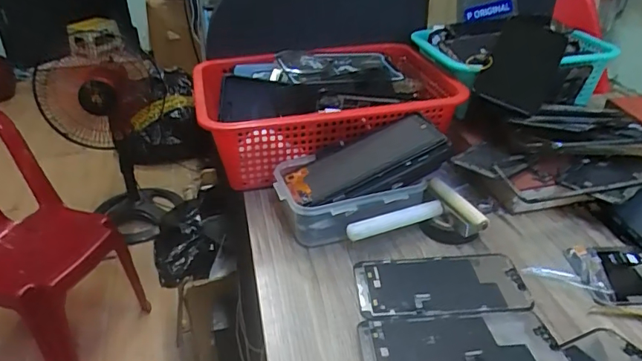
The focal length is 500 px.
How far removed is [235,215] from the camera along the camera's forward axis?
3.919 ft

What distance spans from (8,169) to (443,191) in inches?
46.51

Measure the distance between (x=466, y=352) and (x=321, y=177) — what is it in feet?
0.673

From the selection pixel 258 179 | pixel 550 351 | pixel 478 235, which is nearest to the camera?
pixel 550 351

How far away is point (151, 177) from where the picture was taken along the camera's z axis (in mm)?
2001

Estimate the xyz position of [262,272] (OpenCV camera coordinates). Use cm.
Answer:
(-5.3, 8.3, 45.1)

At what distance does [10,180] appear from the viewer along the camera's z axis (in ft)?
4.103

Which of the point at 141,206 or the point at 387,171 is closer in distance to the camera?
the point at 387,171

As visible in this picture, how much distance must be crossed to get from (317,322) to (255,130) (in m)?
0.201

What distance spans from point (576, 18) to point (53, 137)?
2081mm

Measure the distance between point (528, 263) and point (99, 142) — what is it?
1.346 meters

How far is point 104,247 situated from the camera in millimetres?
1176

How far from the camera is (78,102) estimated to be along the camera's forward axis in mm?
1454

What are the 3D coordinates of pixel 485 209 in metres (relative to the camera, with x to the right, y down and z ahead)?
(0.170, 0.030, 0.514)

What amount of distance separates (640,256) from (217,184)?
1014mm

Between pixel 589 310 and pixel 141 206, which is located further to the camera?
pixel 141 206

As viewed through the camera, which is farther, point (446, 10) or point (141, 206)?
point (141, 206)

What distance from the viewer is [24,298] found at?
42.25 inches

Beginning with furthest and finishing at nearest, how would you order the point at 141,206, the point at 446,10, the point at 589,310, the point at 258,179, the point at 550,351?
the point at 141,206, the point at 446,10, the point at 258,179, the point at 589,310, the point at 550,351

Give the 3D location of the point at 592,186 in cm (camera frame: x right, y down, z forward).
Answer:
(26.3, 0.5, 48.2)

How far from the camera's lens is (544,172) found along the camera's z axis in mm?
503

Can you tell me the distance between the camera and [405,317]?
0.395m

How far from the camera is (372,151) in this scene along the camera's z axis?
1.616 ft
